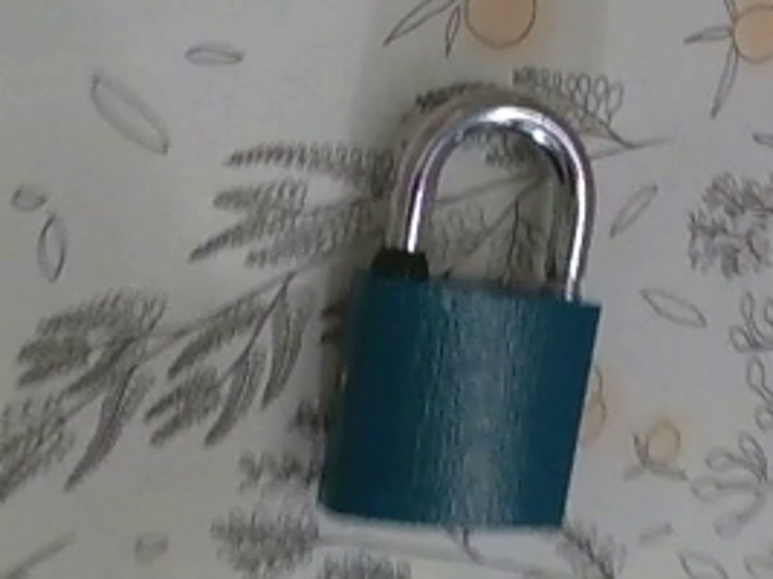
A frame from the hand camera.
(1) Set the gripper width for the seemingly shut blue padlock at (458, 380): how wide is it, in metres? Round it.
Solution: Approximately 0.04 metres.
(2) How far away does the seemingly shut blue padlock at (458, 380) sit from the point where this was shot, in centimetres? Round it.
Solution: About 15 centimetres.
